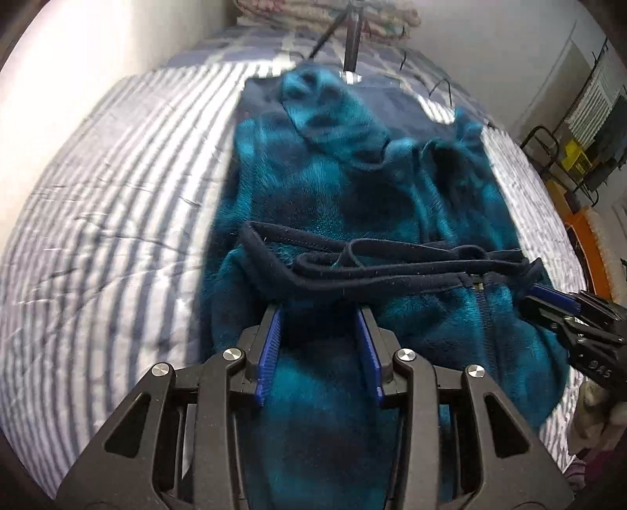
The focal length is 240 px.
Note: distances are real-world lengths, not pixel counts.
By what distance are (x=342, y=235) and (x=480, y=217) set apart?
159 mm

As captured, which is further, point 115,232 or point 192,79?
point 192,79

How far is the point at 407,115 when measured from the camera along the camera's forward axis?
0.942 feet

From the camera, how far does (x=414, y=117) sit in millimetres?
289

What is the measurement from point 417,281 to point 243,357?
0.320 feet

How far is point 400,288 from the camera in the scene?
0.120 metres

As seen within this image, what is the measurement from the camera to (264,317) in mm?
99

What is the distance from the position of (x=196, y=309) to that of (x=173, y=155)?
15.0cm

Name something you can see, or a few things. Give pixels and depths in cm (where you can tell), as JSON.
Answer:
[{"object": "teal fleece jacket", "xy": [332, 188], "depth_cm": 16.1}, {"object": "dark navy hem", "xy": [392, 266]}]

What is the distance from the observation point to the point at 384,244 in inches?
5.49

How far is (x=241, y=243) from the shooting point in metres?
0.121

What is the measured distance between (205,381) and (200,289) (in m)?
0.088

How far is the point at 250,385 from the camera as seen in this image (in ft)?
0.215

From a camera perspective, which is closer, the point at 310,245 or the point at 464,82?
the point at 310,245

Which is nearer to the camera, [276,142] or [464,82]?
[276,142]

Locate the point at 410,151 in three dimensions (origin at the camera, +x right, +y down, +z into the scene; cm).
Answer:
(7.3, -7.4, 16.3)

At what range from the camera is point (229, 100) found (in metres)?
0.249

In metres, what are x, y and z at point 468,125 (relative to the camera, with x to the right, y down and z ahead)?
(0.219, -0.174, 0.258)
